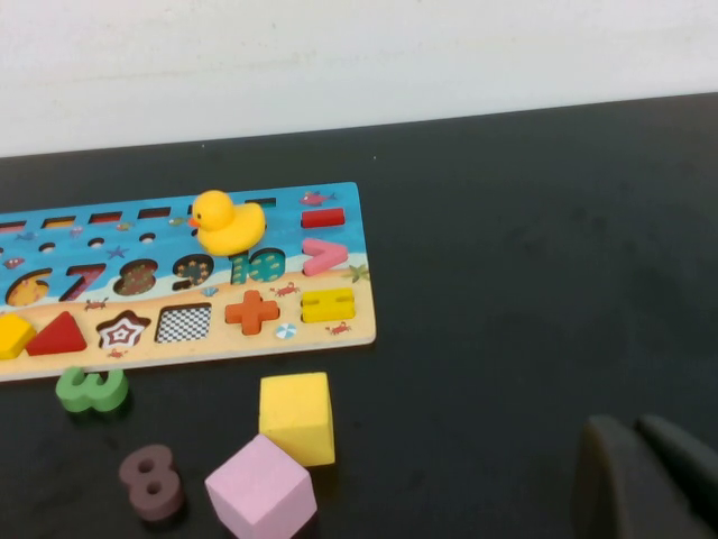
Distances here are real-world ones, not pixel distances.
### The point at [381, 154] is how far from the point at [212, 208]? Roughly is fine.
0.19 m

### The point at [224, 523] is how far from the point at [616, 475]? Roughly is fine.
0.27 m

### The point at [574, 265] is how far from the point at [277, 272]? Roughly is fine.
0.21 m

### Give me the depth of the point at [381, 154]. Roughly is fine.
0.60 m

### If I'm looking through this camera, how far away is the point at [224, 523]? Roughly is fine.
0.33 m

